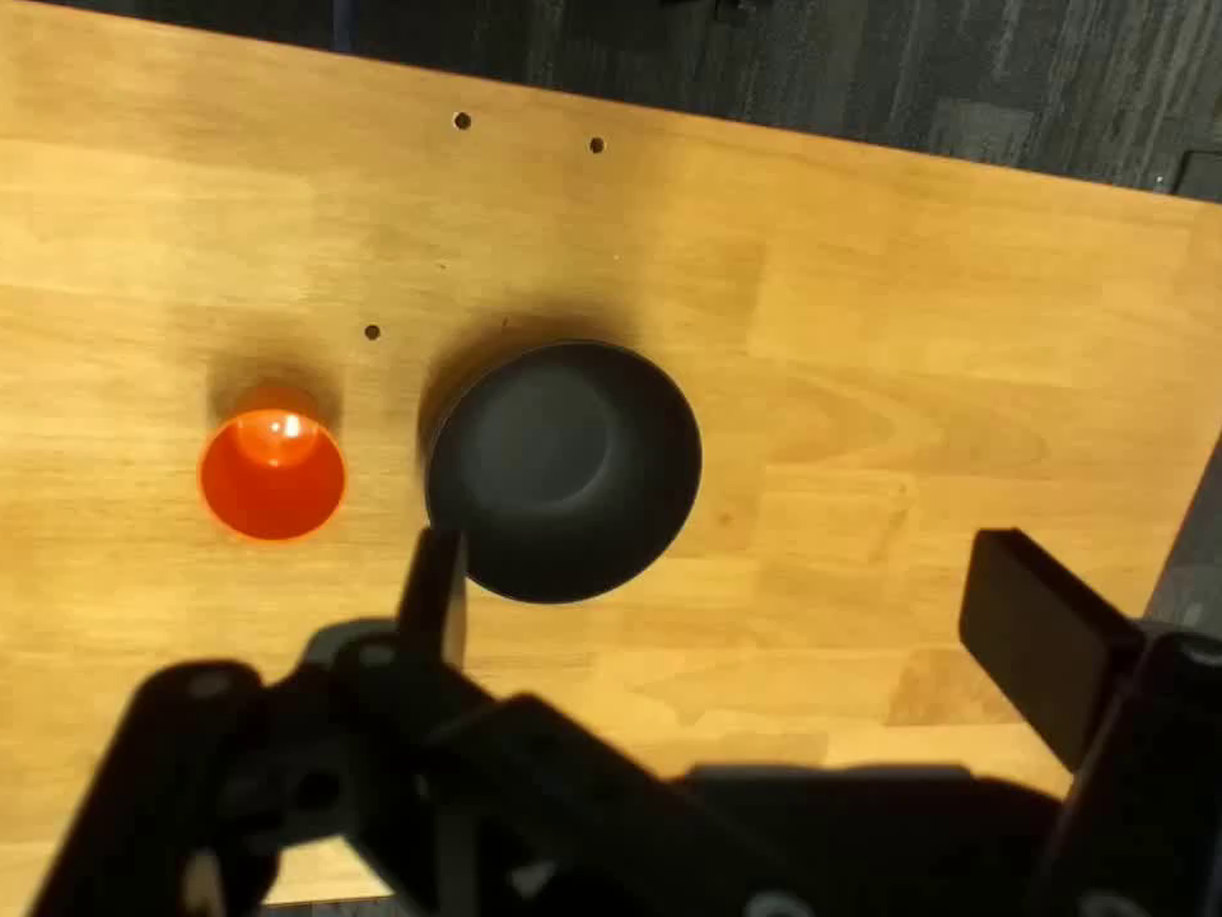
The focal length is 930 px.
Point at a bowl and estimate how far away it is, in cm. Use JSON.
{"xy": [575, 471], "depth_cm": 61.8}
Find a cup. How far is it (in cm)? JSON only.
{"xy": [271, 492], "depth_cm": 57.3}
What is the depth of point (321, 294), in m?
0.545
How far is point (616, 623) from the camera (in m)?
0.683
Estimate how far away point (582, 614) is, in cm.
67.4
